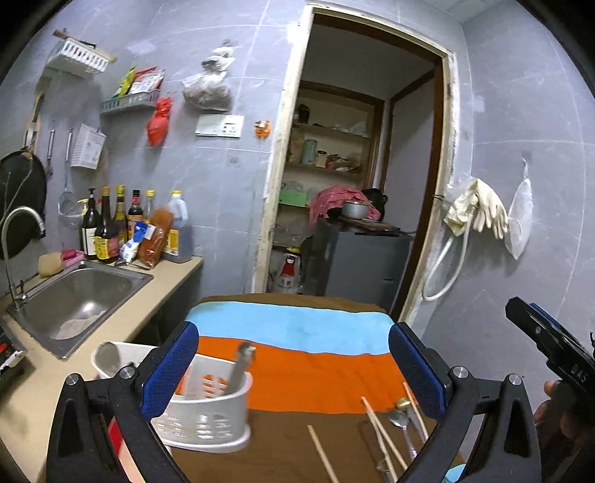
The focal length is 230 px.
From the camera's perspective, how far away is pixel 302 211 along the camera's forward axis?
2.104m

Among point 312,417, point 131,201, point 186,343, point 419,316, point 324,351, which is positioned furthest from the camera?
point 419,316

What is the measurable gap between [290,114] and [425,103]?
108.9 centimetres

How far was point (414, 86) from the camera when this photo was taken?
3.809 ft

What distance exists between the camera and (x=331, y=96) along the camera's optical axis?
1.722m

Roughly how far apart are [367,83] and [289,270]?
191.8 centimetres

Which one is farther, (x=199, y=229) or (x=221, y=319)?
(x=199, y=229)

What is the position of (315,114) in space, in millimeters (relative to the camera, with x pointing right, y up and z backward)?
(206, 1362, -1847)

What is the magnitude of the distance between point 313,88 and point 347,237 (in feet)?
4.934

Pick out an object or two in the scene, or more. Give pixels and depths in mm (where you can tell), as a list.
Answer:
- grey cabinet [356, 256]: 1250 mm
- steel sink [81, 297]
- faucet [5, 246]
- metal utensil handle [242, 365]: 217 mm
- white slotted utensil holder [208, 408]: 173 mm
- striped cloth [297, 327]: 507 mm

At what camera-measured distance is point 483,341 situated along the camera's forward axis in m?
0.589

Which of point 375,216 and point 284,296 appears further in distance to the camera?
point 375,216

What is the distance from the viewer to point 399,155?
4.965 ft

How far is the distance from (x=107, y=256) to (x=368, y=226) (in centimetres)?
131.8

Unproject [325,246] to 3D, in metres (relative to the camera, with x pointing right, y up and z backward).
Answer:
(0.189, 0.076, -1.384)

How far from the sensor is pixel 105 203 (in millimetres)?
565

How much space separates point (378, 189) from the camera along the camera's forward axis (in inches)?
70.93

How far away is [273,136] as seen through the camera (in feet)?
2.367
